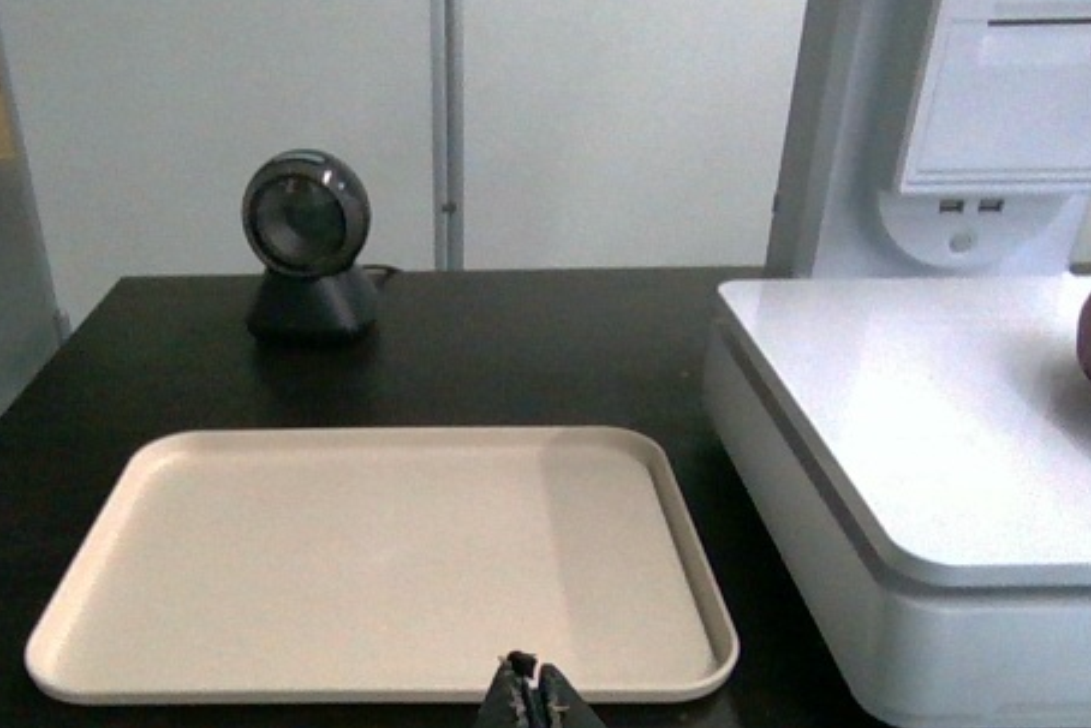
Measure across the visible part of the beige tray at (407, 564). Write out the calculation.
Actual span ≈ 30.4 cm
Edges: (70, 567), (704, 563)
Span in pixels = sqrt((704 - 70)^2 + (567 - 563)^2) = 634 px
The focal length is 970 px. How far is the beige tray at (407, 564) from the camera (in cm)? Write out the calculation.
Distance from the camera = focal length * actual span / span in pixels = 970 * 30.4 / 634 = 46.5 cm
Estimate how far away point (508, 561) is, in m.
0.479
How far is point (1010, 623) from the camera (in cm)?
33.6
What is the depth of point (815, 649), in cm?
41.7
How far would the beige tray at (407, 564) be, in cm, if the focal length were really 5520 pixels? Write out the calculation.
Distance from the camera = focal length * actual span / span in pixels = 5520 * 30.4 / 634 = 264.7 cm
